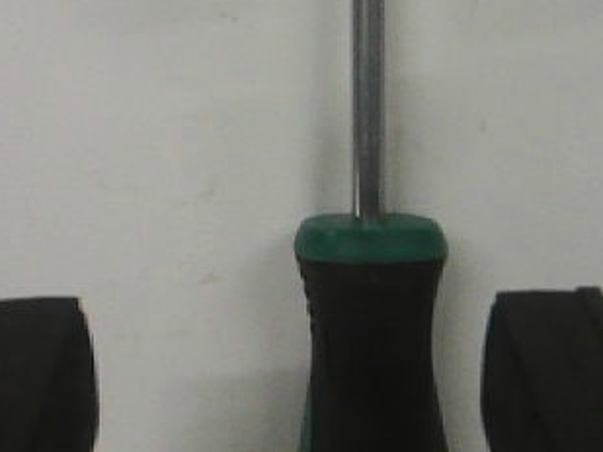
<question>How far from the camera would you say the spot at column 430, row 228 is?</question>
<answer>The spot at column 430, row 228 sits about 6.5 in away.</answer>
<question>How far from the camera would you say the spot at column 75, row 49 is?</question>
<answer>The spot at column 75, row 49 sits about 7.1 in away.</answer>
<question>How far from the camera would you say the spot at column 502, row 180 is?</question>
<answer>The spot at column 502, row 180 sits about 7.2 in away.</answer>
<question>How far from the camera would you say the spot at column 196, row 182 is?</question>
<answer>The spot at column 196, row 182 sits about 7.3 in away.</answer>
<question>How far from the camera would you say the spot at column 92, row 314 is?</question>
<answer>The spot at column 92, row 314 sits about 7.5 in away.</answer>
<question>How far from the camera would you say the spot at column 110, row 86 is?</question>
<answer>The spot at column 110, row 86 sits about 7.2 in away.</answer>
